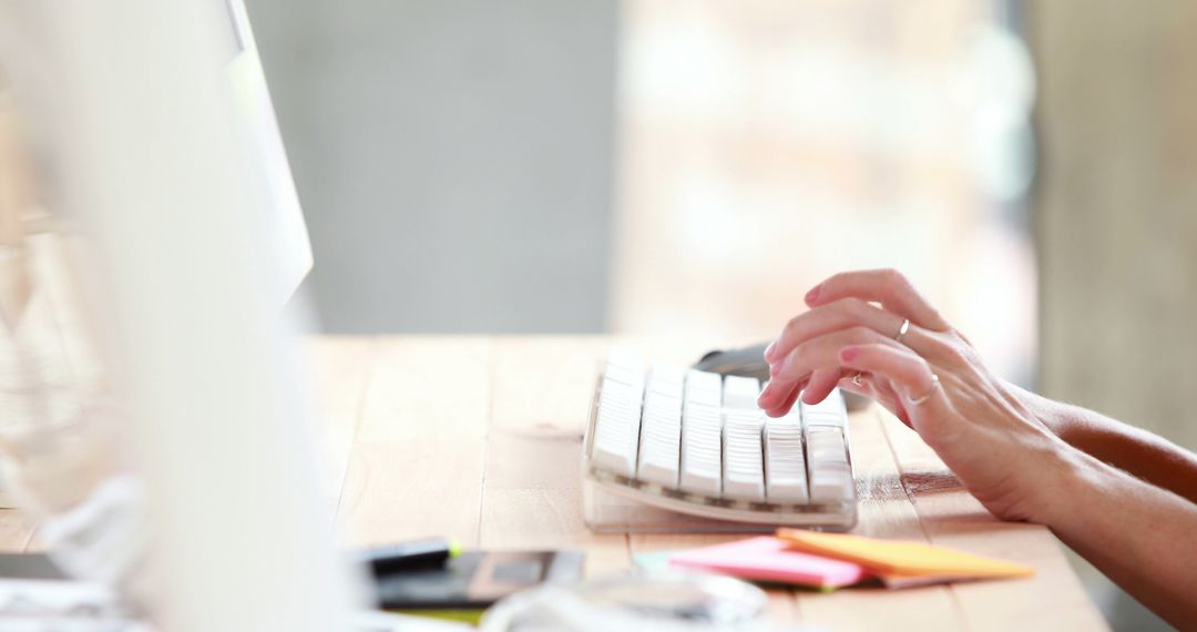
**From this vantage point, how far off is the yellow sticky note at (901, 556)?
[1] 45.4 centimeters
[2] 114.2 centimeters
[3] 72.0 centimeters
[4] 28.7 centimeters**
2

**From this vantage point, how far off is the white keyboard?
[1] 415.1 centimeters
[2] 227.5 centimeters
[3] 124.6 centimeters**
3

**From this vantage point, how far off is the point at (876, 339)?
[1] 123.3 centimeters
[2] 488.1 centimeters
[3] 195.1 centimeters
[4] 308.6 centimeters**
1

